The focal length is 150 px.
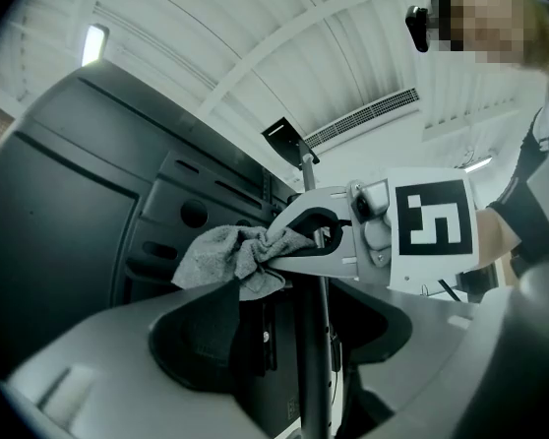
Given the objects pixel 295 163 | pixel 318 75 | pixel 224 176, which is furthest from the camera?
pixel 318 75

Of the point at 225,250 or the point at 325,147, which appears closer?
the point at 225,250

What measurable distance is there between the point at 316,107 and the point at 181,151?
1.615m

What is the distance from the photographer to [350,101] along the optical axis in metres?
1.177

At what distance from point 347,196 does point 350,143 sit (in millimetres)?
1645

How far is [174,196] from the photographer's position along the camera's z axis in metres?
0.139

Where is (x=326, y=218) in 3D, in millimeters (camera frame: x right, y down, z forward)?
(54, -1, 150)

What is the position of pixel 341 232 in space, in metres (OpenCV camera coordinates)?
(0.066, 0.014, 0.138)

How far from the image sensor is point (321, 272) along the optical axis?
0.455 feet

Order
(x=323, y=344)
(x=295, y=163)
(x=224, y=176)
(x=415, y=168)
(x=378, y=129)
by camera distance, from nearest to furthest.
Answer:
(x=415, y=168) < (x=323, y=344) < (x=224, y=176) < (x=295, y=163) < (x=378, y=129)

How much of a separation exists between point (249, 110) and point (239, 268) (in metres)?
1.717

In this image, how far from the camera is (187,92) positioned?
1053mm

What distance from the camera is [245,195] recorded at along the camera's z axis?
21.3 centimetres

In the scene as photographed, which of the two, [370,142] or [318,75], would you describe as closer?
[318,75]

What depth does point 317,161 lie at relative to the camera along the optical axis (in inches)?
23.49

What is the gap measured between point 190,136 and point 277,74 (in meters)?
1.346

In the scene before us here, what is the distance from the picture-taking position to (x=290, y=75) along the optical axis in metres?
0.986

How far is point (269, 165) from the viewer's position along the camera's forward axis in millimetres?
2179

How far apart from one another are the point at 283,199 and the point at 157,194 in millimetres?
368

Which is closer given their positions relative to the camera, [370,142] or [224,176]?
[224,176]

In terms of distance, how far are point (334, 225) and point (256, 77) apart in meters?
1.564

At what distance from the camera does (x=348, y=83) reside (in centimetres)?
99.2

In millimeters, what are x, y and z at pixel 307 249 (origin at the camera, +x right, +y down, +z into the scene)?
(35, 33, 157)
